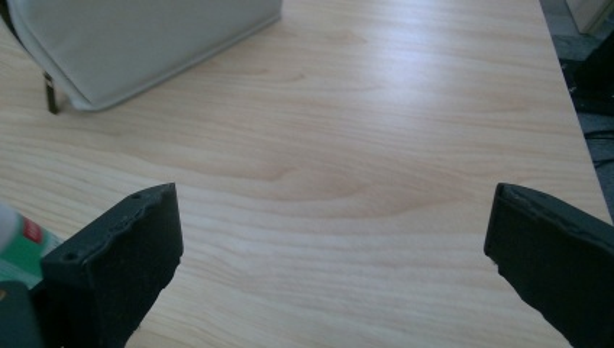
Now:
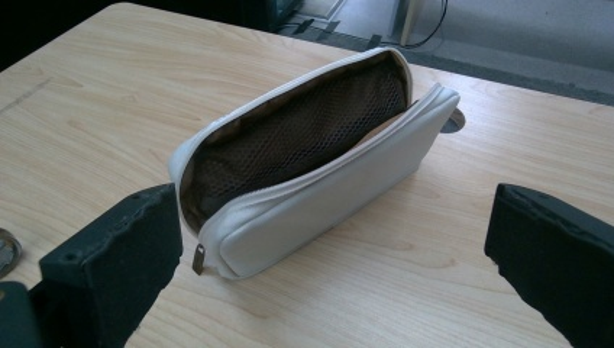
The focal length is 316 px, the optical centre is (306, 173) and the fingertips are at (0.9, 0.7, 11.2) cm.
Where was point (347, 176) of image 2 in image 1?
out of view
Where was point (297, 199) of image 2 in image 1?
out of view
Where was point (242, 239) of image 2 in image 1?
[46, 10]
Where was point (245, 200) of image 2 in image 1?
out of view
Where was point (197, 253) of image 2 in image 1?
[48, 88]
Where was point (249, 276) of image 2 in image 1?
[106, 106]
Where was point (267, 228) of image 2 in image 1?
[81, 13]
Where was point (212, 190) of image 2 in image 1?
out of view
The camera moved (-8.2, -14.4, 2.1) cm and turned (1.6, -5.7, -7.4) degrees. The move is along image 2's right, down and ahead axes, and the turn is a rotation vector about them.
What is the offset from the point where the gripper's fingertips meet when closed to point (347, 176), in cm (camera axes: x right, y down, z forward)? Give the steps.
Match in image 1: out of view, so can't triangulate
Depth by eye ≈ 19.8 cm
Right of the camera = (x − centre x) × depth ÷ focal length = (347 − 306) × 19.8 ÷ 316 = 2.6 cm
Down from the camera = (y − centre y) × depth ÷ focal length = (176 − 173) × 19.8 ÷ 316 = 0.2 cm
From the fingertips = (right, down, depth) − fingertips = (2.6, 0.2, 19.8) − (0.9, 0.7, 11.2) = (1.7, -0.5, 8.6) cm
Is that point where the fingertips would close? no
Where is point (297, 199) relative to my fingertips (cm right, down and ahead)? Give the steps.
Match in image 1: out of view, so can't triangulate
Depth by eye ≈ 18.0 cm
Right of the camera = (x − centre x) × depth ÷ focal length = (297 − 306) × 18.0 ÷ 316 = -0.5 cm
Down from the camera = (y − centre y) × depth ÷ focal length = (199 − 173) × 18.0 ÷ 316 = 1.5 cm
From the fingertips = (right, down, depth) − fingertips = (-0.5, 1.5, 18.0) − (0.9, 0.7, 11.2) = (-1.4, 0.8, 6.8) cm
Is that point where the fingertips would close? no
